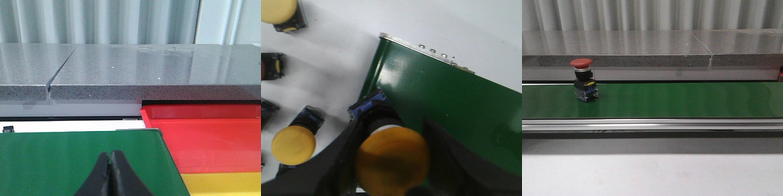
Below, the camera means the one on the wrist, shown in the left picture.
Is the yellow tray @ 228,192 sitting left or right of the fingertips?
right
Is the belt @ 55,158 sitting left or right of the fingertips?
left
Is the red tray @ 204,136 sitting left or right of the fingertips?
right
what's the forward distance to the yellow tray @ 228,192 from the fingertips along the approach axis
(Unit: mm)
185
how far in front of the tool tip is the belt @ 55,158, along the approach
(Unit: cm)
17.4
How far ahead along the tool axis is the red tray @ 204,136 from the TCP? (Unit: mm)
348
